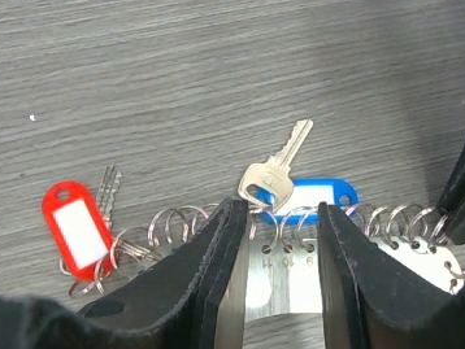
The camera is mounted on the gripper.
Q: is the red tag at 82,236 too far away for the fingertips if they can only reach 5 centimeters? Answer yes or no.
A: yes
Q: Which way, left or right, should the red tag at 82,236 be dragged across the image to reach the silver key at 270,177?
A: right
Q: Moving the blue tag at 311,191 toward the red tag at 82,236: is that a move to the left or to the right in this view?
A: left
Q: To reach the red tag at 82,236, which vertical direction in the picture must the silver key travel?
A: down
Q: Moving the gripper 3.6 centimeters ahead, are its fingertips left short of the blue tag at 311,191? Answer yes or no.
A: yes
